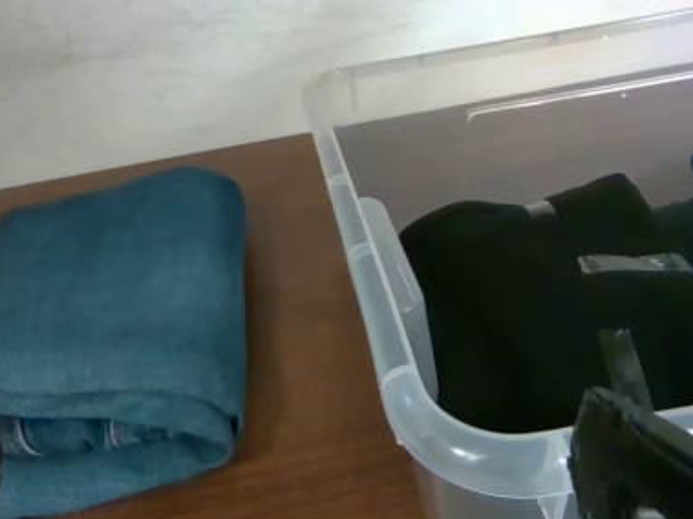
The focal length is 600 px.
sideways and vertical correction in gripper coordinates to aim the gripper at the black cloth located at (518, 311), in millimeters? To center the black cloth located at (518, 311) on the tool axis, the gripper moves 96 mm right and 73 mm down.
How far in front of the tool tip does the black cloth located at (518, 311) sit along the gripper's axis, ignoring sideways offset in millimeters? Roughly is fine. The black cloth located at (518, 311): 134 mm.
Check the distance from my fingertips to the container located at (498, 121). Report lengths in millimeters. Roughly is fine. 316 mm, roughly.
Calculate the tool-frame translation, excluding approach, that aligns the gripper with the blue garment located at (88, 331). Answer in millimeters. The gripper should go 108 mm left and 124 mm down.
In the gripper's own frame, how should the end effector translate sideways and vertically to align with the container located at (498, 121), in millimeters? The alignment correction needed for the container located at (498, 121) in the tool frame is 129 mm right and 39 mm down.
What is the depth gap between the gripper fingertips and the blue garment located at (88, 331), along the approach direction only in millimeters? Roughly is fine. Around 186 mm forward.
